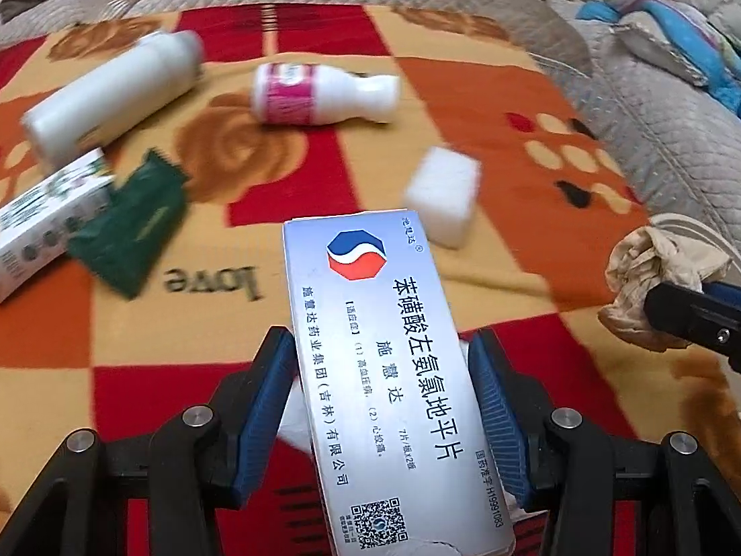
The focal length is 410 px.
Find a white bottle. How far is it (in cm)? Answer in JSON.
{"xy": [287, 93], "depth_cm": 28.8}
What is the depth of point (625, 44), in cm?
95.4
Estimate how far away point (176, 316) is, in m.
0.204
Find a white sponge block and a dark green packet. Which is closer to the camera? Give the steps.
White sponge block: pixel (445, 184), depth ≈ 25.0 cm
Dark green packet: pixel (119, 245), depth ≈ 20.3 cm
Comparison: 20.3 < 25.0
Closer: dark green packet
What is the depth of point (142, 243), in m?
0.213
